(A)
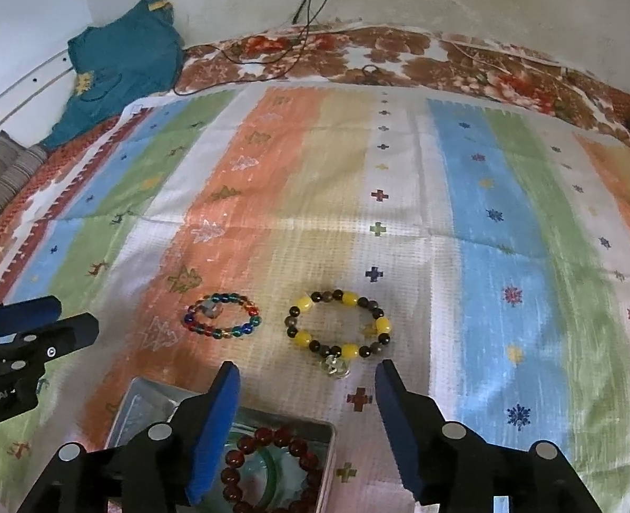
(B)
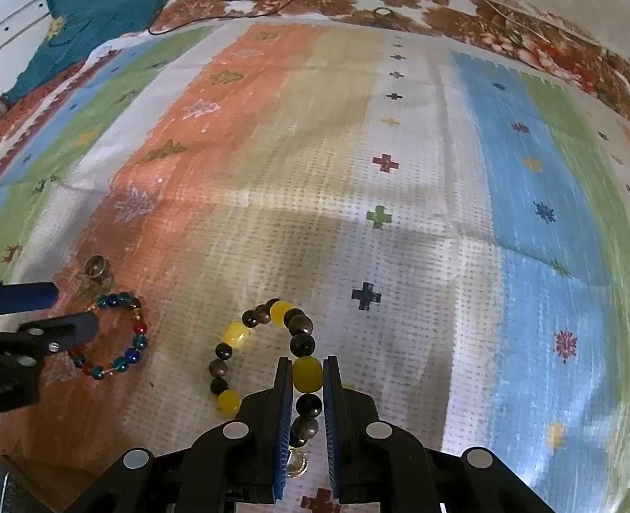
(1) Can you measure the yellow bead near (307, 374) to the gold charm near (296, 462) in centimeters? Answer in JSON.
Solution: {"answer_cm": 6.1}
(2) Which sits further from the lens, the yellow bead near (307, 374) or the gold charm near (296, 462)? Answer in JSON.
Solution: {"answer": "gold charm"}
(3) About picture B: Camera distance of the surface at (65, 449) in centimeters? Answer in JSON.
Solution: {"answer_cm": 12.8}
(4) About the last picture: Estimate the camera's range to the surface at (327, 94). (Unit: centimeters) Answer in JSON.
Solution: {"answer_cm": 29.8}
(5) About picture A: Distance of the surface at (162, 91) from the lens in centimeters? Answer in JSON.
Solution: {"answer_cm": 70.4}
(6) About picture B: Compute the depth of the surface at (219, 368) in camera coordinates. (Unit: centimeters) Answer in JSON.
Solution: {"answer_cm": 16.0}
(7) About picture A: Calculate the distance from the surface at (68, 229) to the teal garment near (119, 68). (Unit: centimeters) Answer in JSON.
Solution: {"answer_cm": 61.3}
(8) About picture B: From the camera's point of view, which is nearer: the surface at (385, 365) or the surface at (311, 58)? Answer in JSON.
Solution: {"answer": "surface at (385, 365)"}
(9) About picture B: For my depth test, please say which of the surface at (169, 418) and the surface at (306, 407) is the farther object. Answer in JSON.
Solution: {"answer": "surface at (169, 418)"}
